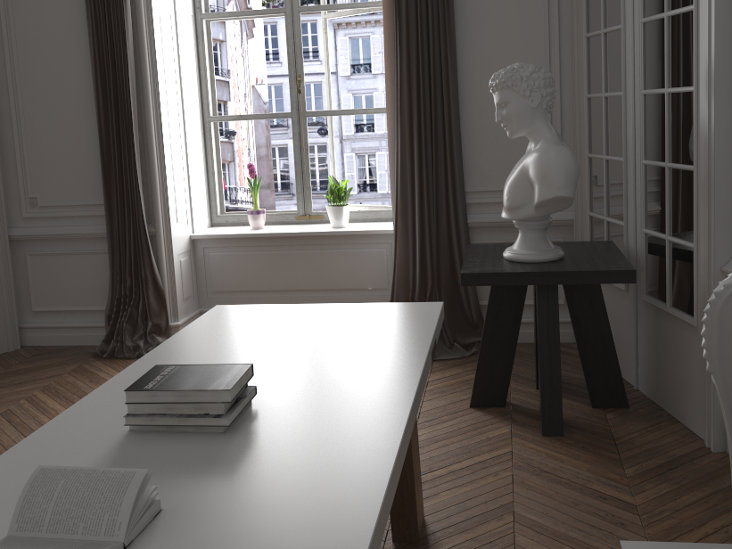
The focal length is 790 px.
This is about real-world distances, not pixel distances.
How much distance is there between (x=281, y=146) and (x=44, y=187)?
3.53 metres

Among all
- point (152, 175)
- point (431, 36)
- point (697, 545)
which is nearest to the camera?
point (697, 545)

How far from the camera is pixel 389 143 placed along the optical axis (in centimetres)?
475

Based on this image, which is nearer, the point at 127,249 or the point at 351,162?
the point at 127,249

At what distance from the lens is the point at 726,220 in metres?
3.11

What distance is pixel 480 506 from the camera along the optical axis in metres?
3.00

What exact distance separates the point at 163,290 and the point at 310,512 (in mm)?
3929

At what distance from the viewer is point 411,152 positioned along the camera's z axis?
15.4ft

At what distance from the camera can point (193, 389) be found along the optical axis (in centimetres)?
187

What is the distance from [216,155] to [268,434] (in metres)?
4.33

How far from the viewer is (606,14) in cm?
399

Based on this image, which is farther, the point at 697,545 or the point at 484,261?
the point at 484,261

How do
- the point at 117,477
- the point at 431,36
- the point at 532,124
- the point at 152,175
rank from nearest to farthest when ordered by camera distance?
the point at 117,477, the point at 532,124, the point at 431,36, the point at 152,175

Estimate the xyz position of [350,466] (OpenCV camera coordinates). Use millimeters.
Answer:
(-31, 395, 1668)

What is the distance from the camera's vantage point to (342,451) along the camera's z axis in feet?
5.72

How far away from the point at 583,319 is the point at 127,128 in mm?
3067

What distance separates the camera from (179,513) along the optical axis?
4.98ft

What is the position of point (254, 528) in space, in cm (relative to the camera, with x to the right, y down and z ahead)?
(-20, 45, 145)

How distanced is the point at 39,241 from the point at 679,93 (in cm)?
417

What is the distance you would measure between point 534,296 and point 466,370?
764 millimetres

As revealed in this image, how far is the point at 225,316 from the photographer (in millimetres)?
2958

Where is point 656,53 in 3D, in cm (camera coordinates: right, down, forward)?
(133, -101, 350)

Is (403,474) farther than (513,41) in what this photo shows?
No
